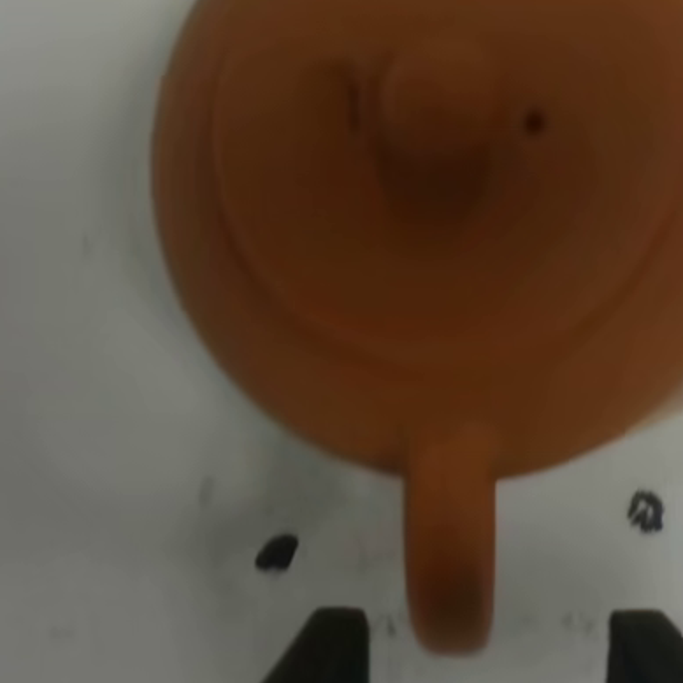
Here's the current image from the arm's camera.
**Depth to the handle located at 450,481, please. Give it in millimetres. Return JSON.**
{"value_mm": 142}

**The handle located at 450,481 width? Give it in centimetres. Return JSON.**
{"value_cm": 1.3}

